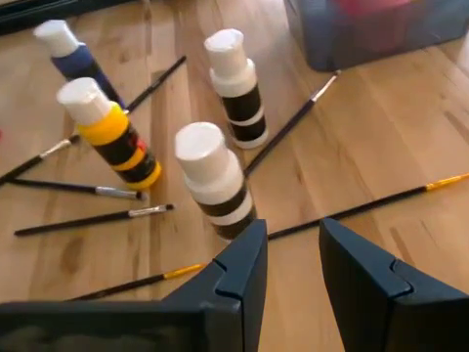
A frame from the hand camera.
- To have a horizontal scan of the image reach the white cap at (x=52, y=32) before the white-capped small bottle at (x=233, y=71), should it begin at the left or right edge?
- Left.
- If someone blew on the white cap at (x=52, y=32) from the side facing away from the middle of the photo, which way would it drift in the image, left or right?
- Right.
